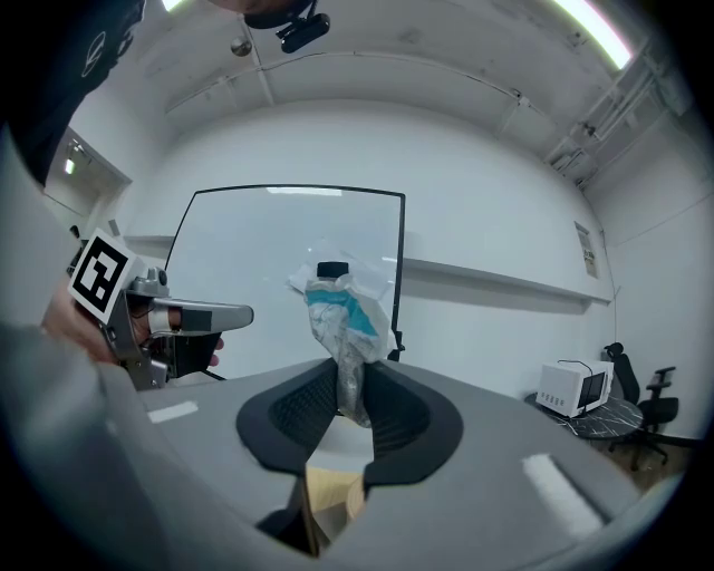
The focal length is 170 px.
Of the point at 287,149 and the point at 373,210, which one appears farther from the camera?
the point at 287,149

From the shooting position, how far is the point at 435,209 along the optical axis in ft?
2.870

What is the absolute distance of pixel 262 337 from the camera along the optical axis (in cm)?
56.8

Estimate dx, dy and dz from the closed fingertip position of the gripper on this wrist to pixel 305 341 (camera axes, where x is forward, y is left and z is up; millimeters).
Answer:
(458, 178, -158)

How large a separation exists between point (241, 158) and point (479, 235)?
1772 mm

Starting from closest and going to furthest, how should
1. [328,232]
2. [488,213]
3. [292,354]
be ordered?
[292,354] → [328,232] → [488,213]

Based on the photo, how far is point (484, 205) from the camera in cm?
89.4

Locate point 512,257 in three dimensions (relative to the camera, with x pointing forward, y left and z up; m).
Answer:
(0.815, -0.956, 0.157)

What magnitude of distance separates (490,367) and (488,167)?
1474 millimetres

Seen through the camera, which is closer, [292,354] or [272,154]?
[292,354]

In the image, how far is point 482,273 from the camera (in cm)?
84.2

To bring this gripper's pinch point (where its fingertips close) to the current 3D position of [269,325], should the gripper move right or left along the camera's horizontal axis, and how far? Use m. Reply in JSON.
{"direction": "left", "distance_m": 0.321}

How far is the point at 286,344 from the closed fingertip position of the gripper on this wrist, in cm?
54.8

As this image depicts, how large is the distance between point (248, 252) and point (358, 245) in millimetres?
467

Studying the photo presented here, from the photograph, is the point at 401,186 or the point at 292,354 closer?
the point at 292,354

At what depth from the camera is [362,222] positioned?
0.658 metres

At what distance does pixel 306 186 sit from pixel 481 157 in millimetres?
1424

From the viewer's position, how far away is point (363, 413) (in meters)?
0.098

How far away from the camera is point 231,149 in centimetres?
102.8

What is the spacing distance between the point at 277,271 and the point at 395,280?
1.485 feet

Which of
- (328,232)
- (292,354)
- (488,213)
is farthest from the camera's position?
(488,213)

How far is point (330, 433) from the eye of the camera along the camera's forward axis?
0.752 meters

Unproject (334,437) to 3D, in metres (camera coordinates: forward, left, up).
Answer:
(0.746, 0.131, -0.877)

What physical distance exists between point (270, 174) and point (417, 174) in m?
0.965

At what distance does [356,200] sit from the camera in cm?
68.3

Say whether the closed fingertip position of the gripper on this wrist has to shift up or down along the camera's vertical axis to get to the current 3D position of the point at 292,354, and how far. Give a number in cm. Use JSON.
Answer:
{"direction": "down", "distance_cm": 20.4}

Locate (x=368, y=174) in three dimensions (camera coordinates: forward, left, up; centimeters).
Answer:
(92.8, -7.0, 66.3)
